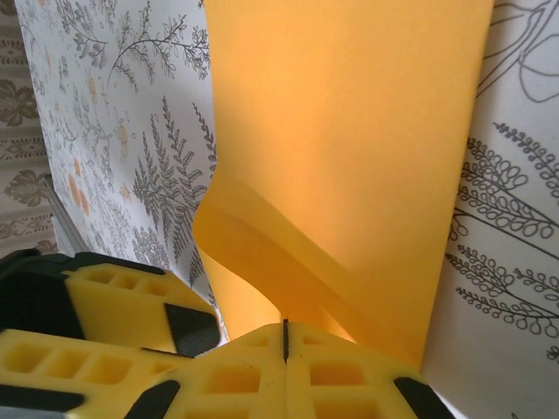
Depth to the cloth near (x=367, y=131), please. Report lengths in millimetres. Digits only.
79

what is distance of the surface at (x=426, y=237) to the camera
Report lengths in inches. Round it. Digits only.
3

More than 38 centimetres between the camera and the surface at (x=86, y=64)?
No

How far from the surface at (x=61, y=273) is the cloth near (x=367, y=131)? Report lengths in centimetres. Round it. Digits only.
13

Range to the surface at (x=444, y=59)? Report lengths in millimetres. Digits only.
63

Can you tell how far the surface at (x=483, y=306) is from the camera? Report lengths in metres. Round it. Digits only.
0.07

